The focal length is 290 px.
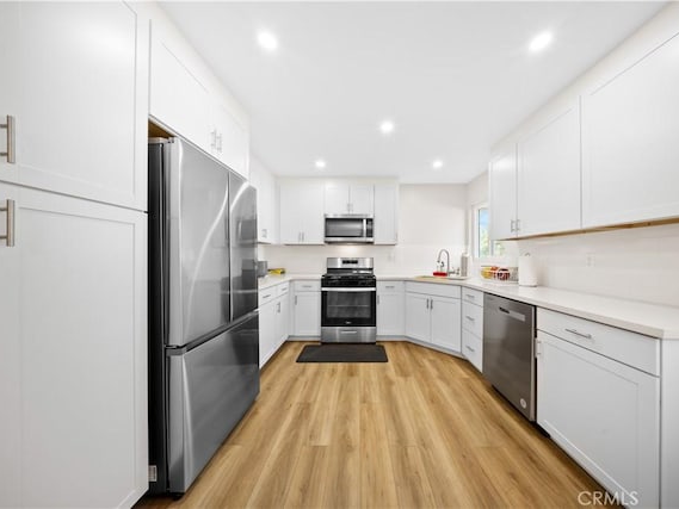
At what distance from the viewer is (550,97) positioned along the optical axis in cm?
218

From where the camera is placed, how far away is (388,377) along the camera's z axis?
2838 mm

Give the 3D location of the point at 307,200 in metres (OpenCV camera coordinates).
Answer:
(-0.48, -0.83, 4.55)

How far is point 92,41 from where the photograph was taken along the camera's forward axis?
1109mm

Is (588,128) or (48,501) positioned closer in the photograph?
(48,501)

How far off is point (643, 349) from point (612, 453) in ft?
1.80

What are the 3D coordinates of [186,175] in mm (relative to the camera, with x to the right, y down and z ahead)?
(-751, -391, 1496)

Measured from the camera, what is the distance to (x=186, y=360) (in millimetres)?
1464

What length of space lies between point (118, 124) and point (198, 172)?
390 millimetres

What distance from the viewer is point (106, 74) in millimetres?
1173

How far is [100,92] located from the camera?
1148 millimetres

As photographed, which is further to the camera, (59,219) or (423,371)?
(423,371)

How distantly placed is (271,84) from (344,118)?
0.73 meters

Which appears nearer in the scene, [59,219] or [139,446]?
[59,219]

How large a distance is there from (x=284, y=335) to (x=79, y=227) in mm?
3078

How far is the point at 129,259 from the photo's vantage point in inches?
50.8

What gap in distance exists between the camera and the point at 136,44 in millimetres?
1338

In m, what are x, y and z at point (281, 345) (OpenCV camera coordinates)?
(-0.75, 1.18, 3.86)

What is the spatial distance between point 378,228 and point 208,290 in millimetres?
3199

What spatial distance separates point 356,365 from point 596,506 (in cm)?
215

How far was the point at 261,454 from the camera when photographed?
1.76 meters

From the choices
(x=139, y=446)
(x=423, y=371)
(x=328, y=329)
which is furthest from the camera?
(x=328, y=329)

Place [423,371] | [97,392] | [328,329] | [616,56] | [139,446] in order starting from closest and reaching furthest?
[97,392]
[139,446]
[616,56]
[423,371]
[328,329]
